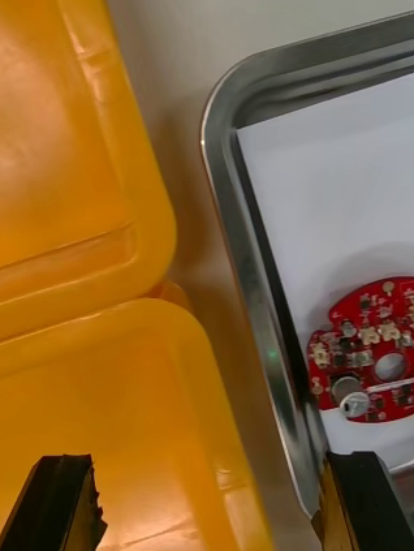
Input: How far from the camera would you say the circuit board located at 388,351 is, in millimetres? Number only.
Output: 278
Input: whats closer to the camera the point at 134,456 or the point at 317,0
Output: point at 317,0
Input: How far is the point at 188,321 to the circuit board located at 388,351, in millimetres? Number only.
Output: 129
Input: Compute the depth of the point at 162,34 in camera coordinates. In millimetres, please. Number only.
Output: 241
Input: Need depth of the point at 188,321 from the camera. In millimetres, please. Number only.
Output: 207
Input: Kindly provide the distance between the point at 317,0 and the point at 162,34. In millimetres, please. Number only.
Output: 79
